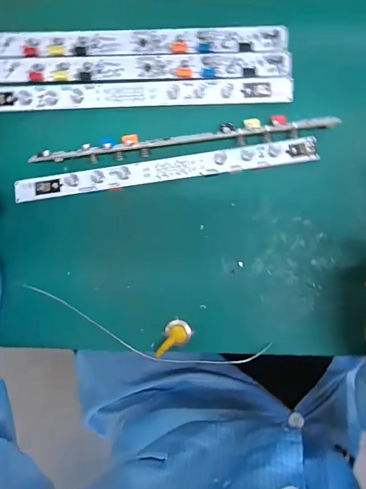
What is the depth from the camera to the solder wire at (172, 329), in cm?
36.4
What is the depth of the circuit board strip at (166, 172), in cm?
35.6
